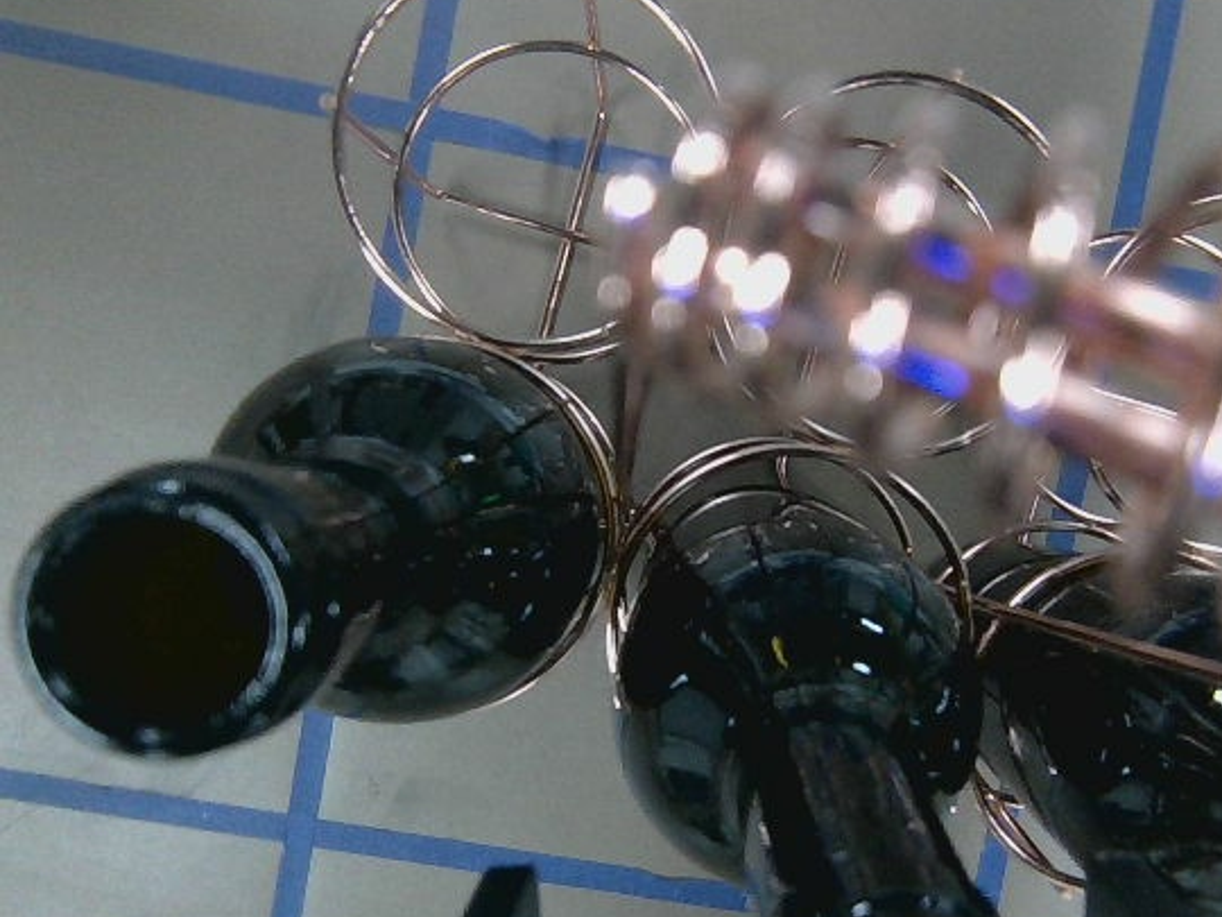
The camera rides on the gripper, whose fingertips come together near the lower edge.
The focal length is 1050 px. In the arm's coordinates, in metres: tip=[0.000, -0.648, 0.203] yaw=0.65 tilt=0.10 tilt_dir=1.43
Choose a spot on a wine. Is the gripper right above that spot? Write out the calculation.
Wine: at (781, 691)
Going straight down, the gripper lands at: (726, 669)
Offset right in the picture ≈ -0.002 m
Offset up in the picture ≈ 0.028 m (as if seen from straight overhead; perspective puts the point's pixel below the landing spot)
Picture right, in the arm's axes = (cos(yaw), sin(yaw)) = (cos(0.65), sin(0.65)) = (0.796, 0.605)
Picture up, in the arm's axes = (-sin(yaw), cos(yaw)) = (-0.605, 0.796)
Move = offset right × picture right + offset up × picture up = -0.002 × (0.796, 0.605) + 0.028 × (-0.605, 0.796) = (-0.019, 0.021) m
Goal = tip + move = (0.000, -0.648) + (-0.019, 0.021) = (-0.019, -0.627) m
Length of the move = √((-0.019)² + 0.021²) = 0.028 m
Lined up (within 0.02 m)? 0.028 ≥ 0.02, so no
